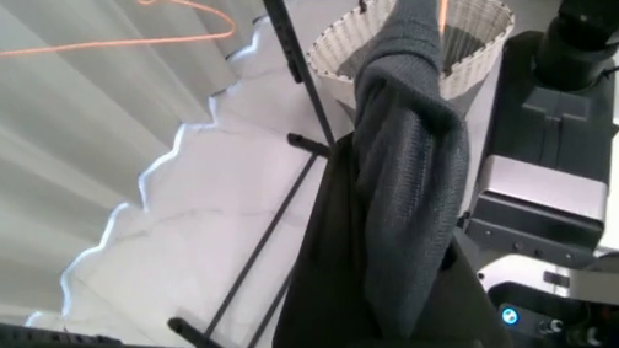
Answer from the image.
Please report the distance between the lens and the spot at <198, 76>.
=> 1.5 m.
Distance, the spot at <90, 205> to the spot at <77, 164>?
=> 0.2 m.
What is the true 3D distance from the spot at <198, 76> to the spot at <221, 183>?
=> 0.4 m.
